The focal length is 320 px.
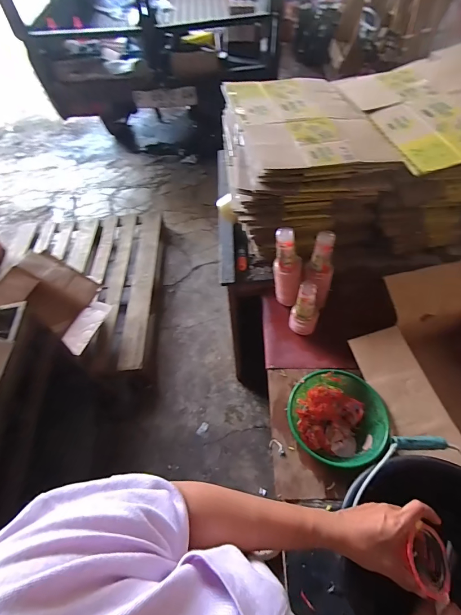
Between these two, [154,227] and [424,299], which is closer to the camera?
[424,299]

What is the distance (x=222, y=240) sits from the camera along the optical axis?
3.462 ft

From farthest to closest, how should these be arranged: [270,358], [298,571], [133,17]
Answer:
[133,17], [270,358], [298,571]

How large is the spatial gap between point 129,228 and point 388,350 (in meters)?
1.779

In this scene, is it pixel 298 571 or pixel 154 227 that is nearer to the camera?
pixel 298 571

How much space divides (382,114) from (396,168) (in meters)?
0.252

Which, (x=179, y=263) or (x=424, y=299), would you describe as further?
(x=179, y=263)

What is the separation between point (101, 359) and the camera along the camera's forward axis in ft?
5.114

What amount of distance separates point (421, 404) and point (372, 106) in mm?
854

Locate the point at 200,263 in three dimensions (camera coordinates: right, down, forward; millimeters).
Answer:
(-194, -286, 2071)

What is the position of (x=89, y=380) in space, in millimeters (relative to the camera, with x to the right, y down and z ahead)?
(-674, 346, 1508)

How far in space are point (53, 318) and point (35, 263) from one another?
0.922 ft

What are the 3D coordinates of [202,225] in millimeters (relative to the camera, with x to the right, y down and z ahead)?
(-210, -600, 2325)

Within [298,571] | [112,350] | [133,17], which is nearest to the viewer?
[298,571]

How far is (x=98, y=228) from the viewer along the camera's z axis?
6.794 ft

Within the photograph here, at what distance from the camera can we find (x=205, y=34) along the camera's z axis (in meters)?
2.199

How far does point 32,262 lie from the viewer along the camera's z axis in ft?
4.526

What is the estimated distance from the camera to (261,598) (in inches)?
9.94

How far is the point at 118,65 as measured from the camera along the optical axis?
2071 mm

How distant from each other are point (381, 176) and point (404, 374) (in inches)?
19.22

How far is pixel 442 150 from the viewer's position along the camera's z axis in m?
0.781

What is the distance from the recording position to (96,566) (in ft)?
0.621

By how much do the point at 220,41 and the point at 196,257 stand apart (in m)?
1.441
